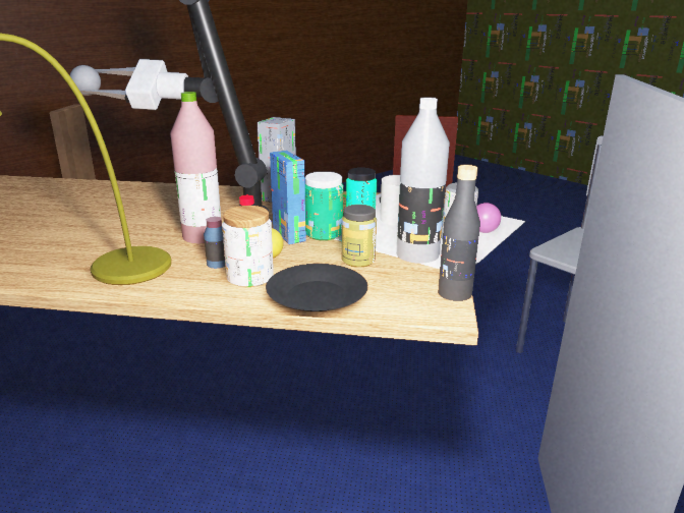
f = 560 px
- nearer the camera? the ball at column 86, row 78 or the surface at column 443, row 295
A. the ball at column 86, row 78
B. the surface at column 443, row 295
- B.
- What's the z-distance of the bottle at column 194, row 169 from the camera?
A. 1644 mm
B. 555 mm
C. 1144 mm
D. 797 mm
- C.
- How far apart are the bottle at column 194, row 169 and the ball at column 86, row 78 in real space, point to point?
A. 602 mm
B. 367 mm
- B.
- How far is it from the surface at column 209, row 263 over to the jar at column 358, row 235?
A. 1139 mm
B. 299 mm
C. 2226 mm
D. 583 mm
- B.
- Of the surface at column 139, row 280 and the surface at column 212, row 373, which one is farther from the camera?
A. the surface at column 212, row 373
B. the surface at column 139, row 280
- A.
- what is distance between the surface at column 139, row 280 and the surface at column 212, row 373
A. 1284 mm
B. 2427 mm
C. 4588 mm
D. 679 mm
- A.
